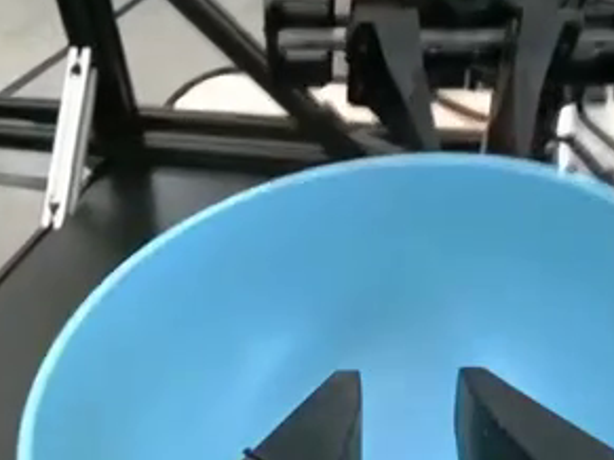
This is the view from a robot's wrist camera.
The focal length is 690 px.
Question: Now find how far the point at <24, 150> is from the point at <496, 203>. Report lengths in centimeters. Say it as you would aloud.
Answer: sixty-one centimetres

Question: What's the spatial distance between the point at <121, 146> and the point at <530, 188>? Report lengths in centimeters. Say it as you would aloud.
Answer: fifty-two centimetres

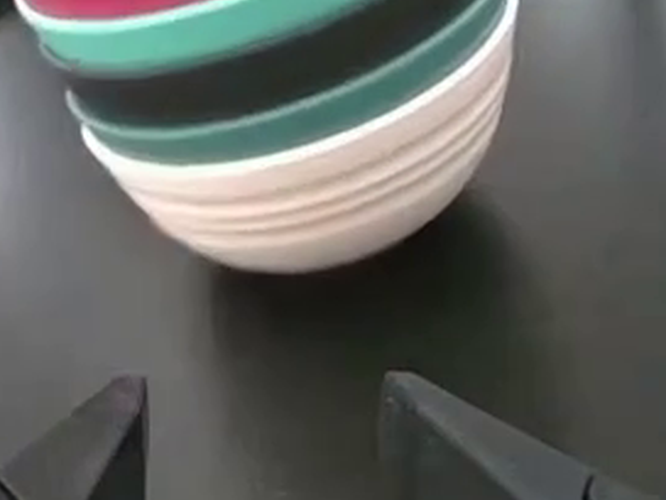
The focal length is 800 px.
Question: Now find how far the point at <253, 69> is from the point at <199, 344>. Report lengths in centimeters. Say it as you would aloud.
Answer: twelve centimetres

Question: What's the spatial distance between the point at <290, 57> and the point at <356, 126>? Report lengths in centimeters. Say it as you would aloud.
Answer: three centimetres

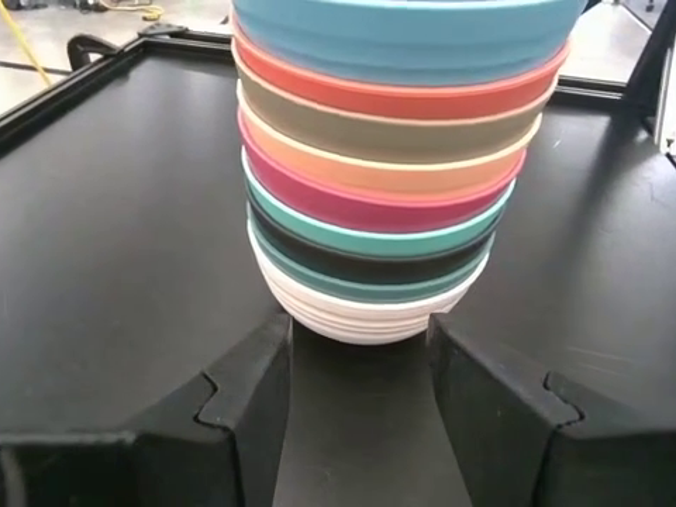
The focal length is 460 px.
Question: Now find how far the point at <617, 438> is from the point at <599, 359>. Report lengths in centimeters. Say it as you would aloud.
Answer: thirty-one centimetres

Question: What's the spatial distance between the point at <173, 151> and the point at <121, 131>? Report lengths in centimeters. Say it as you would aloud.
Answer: eight centimetres

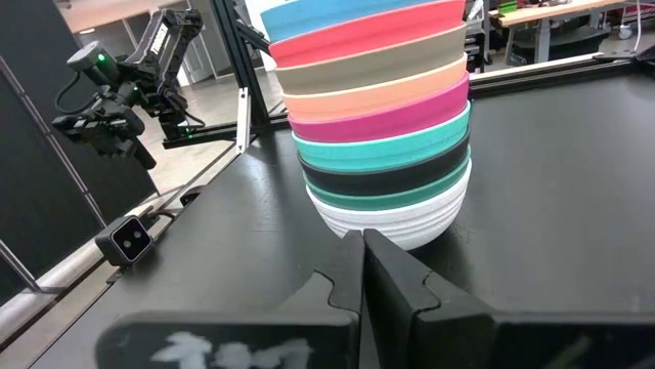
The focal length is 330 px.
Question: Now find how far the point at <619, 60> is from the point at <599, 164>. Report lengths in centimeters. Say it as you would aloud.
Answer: thirty-eight centimetres

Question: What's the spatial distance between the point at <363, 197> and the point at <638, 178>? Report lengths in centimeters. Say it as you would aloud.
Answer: thirty centimetres

